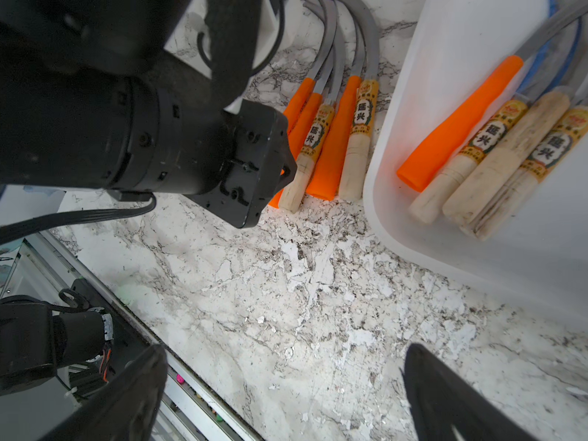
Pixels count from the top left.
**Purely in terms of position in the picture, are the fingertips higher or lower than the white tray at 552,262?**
Lower.

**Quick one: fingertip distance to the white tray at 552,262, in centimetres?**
26 cm.

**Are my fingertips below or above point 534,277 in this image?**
Below.

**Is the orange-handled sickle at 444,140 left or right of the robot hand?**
Right.

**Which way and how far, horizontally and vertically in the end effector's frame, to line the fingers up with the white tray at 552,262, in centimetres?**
Right: 23 cm; down: 4 cm.

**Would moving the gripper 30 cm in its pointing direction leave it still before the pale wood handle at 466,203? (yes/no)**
No.

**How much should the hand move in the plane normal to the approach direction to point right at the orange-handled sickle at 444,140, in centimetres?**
Right: 16 cm; up: 4 cm.

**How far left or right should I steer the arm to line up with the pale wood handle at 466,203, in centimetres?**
Right: 16 cm.

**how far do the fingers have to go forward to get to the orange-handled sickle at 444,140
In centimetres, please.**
19 cm.

